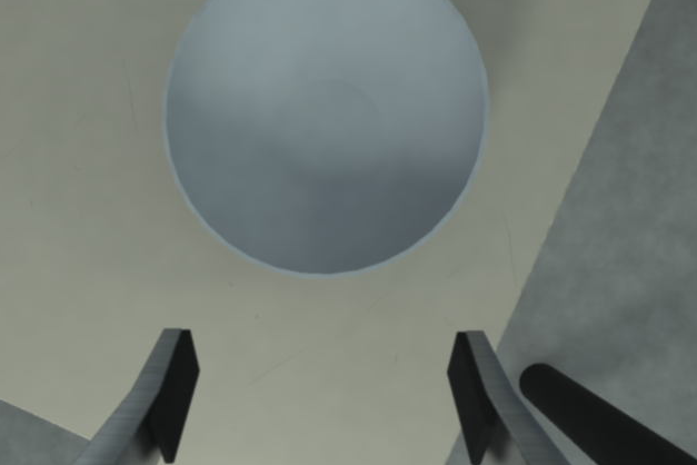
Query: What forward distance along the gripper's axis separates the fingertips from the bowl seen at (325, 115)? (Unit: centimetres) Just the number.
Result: 23.0
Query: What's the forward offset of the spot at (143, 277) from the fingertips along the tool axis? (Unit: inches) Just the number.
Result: 6.9
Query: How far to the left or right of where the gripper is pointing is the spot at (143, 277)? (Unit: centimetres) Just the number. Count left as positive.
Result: +13.5
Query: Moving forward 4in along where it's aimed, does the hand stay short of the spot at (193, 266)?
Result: Yes
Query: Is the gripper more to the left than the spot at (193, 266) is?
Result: No
